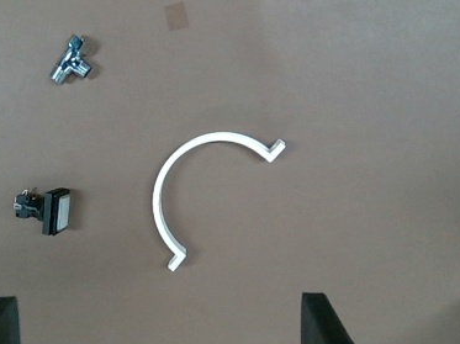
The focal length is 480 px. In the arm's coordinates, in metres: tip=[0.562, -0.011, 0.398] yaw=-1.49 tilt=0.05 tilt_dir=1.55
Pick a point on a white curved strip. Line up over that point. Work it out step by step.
White curved strip: at (159, 194)
Going straight down, the gripper lands at: (200, 147)
Offset right in the image ≈ -0.048 m
Offset up in the image ≈ -0.051 m
Image right, in the arm's axes = (cos(yaw), sin(yaw)) = (cos(-1.49), sin(-1.49)) = (0.081, -0.997)
Image up, in the arm's axes = (-sin(yaw), cos(yaw)) = (0.997, 0.081)
Move = offset right * image right + offset up * image up = -0.048 * (0.081, -0.997) + (-0.051) * (0.997, 0.081) = (-0.055, 0.044) m
Target = tip + move = (0.562, -0.011) + (-0.055, 0.044) = (0.507, 0.033) m
Length of the move = sqrt((-0.055)^2 + 0.044^2) = 0.070 m
Lined up already (within 0.02 m)? 0.070 >= 0.02, so no
